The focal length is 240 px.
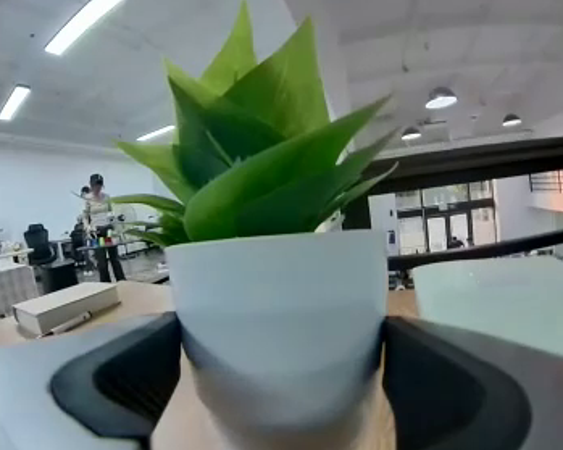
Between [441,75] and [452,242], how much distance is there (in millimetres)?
4688

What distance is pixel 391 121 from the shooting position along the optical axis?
5842mm

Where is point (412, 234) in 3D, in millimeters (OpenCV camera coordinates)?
(3903, 340, 6772)

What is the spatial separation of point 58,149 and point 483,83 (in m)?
9.774

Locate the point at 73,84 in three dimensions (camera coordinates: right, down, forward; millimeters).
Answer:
(-3856, -2484, 3193)

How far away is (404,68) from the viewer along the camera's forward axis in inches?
157.27

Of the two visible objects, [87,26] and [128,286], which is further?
[87,26]

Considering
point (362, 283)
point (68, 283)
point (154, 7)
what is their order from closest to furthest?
point (362, 283)
point (154, 7)
point (68, 283)

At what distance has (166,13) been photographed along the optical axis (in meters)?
2.352

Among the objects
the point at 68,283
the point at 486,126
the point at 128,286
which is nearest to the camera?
the point at 128,286

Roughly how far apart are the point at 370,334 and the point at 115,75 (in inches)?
207.36

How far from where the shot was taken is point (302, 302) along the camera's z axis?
6.7cm

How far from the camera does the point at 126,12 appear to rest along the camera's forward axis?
2.105 m

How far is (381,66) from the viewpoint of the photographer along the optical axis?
396.6 centimetres

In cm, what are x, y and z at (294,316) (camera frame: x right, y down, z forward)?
(0.4, 2.6, 6.8)

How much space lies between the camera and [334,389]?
7.8 cm

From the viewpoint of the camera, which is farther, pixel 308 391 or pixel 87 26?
pixel 87 26

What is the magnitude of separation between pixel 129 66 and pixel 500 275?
16.659 ft

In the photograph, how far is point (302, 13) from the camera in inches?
48.73

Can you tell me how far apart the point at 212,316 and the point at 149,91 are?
5.723 m

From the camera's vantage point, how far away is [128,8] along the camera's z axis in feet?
6.744

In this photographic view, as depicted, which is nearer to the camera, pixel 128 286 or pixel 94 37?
pixel 128 286

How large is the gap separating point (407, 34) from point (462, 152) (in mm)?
4344
